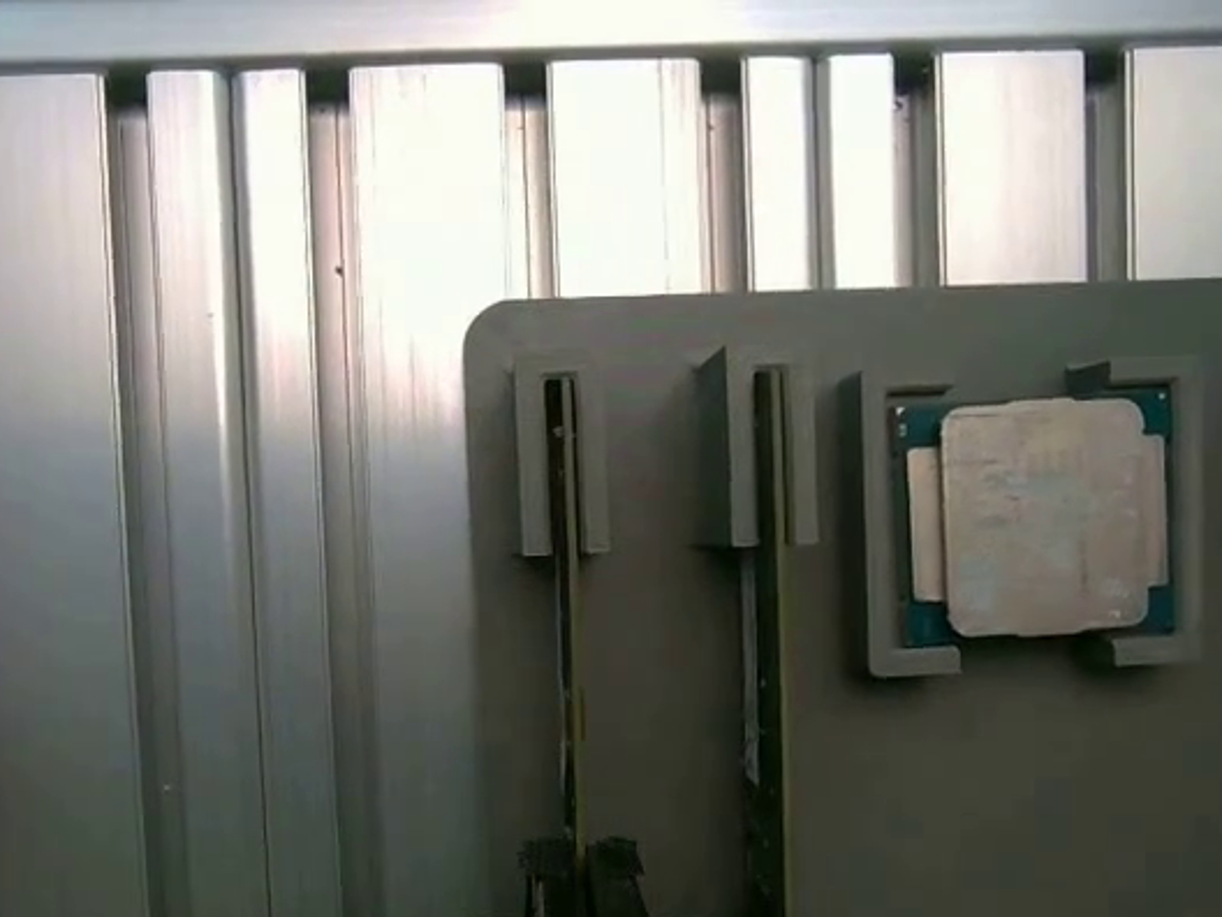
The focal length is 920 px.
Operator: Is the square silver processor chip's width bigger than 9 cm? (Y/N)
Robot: N
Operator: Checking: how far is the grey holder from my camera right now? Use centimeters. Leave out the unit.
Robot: 18.3
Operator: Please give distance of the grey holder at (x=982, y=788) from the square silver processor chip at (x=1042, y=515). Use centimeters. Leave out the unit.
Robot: 5.7
